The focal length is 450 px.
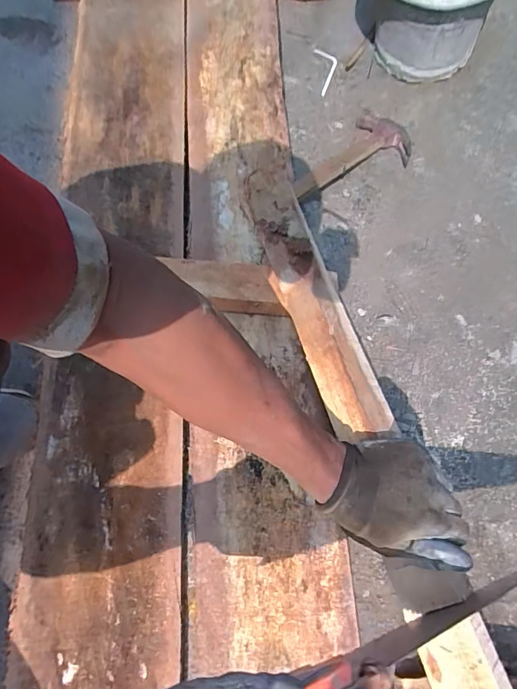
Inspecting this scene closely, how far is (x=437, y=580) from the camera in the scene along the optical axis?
378 millimetres

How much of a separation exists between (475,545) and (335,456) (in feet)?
0.900

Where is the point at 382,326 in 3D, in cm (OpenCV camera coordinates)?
(18.2, -2.3, 64.7)

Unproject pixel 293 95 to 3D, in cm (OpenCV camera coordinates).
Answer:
(6.6, -44.5, 85.9)

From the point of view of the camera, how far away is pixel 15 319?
0.238 meters

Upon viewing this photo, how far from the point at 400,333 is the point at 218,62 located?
0.555m

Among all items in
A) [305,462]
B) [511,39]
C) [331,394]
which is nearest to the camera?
[305,462]

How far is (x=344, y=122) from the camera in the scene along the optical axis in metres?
0.807

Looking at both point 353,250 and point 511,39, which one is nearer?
point 353,250

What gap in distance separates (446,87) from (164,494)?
32.67 inches

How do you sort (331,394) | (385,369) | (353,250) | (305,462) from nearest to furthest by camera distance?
1. (305,462)
2. (331,394)
3. (385,369)
4. (353,250)

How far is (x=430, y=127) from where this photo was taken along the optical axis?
78.4cm

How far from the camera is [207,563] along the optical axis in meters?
0.488

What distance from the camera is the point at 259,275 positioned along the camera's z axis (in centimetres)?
60.3

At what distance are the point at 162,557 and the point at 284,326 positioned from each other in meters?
0.326

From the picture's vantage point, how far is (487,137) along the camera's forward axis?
2.477ft

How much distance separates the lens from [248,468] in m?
0.532

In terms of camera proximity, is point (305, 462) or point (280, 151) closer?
point (305, 462)

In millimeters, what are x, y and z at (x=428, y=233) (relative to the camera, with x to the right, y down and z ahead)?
(267, -170, 706)

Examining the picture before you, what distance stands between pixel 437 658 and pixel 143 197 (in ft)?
2.263

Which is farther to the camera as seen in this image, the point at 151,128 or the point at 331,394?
the point at 151,128

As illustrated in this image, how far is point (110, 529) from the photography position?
511 millimetres

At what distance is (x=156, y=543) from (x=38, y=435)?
0.202 meters
